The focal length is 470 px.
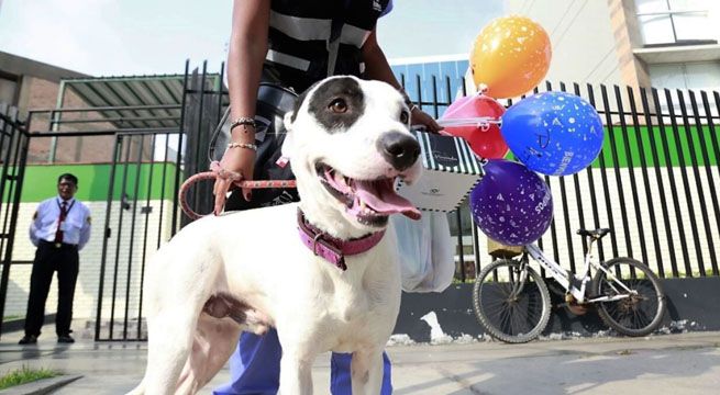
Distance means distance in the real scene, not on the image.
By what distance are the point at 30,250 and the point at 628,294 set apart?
11.0 metres

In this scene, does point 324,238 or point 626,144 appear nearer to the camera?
point 324,238

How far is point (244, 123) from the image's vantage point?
5.28 ft

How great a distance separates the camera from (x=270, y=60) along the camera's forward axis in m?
1.90

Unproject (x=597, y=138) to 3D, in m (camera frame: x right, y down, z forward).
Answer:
(1.17, -0.29, 2.31)

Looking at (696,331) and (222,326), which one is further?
(696,331)

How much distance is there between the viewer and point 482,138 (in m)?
2.43

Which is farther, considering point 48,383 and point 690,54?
point 690,54

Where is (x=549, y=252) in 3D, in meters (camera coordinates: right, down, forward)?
(3.55, 1.04, 8.84)

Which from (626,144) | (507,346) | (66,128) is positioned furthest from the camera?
(66,128)

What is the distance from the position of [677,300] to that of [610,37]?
30.7ft

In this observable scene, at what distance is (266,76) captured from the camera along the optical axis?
1.92 metres

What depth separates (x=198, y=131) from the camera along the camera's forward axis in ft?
16.5

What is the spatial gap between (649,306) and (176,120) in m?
10.0

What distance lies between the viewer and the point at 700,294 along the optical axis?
508 cm

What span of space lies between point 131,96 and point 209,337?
11260 millimetres

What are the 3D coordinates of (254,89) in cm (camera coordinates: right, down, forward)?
(-38, -39, 167)

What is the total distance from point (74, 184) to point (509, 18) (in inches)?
225

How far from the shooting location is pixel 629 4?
11695 millimetres

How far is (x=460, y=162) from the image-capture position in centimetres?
171

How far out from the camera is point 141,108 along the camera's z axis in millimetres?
6027

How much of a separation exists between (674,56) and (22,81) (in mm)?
19105

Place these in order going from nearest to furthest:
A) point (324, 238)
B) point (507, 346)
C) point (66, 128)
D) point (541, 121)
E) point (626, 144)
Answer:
point (324, 238) < point (541, 121) < point (507, 346) < point (626, 144) < point (66, 128)
